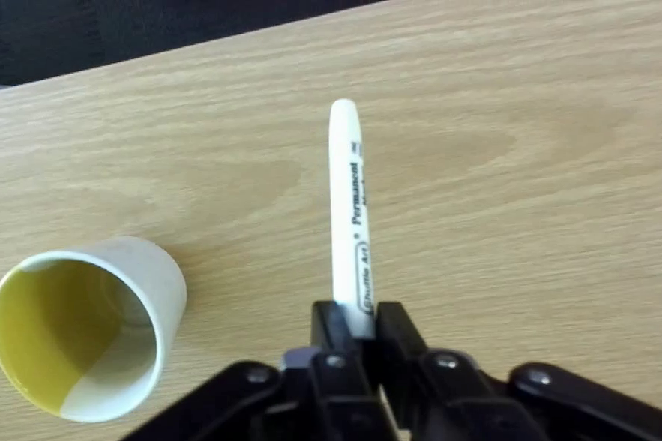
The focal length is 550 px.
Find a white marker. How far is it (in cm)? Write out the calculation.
Pixel: (348, 188)
Opposite edges: (331, 220), (367, 217)
Apparent size = sqrt((367 - 331)^2 + (220 - 217)^2) = 36 px
Real size ≈ 1.2 cm
Depth = focal length * real size / apparent size = 550 * 1.2 / 36 = 18.3 cm
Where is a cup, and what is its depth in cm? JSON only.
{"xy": [78, 331], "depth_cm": 36.0}
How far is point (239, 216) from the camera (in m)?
0.364
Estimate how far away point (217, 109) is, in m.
0.346
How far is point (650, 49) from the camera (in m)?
0.300
